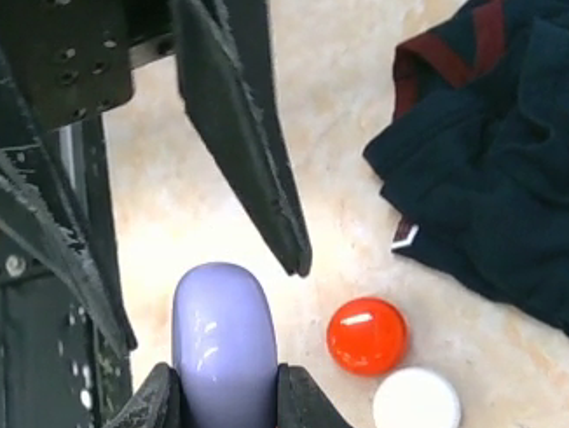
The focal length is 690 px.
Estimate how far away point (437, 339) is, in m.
0.418
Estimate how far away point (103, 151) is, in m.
0.534
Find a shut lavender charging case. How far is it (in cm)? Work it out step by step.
Location: (222, 324)
Edges: (177, 372), (278, 372)
Apparent span = 278 - 177 = 101 px
Actual span ≈ 2.0 cm
Distance from the camera = focal length · actual span / apparent span = 690 · 2.0 / 101 = 13.7 cm
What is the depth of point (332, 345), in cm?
41.6
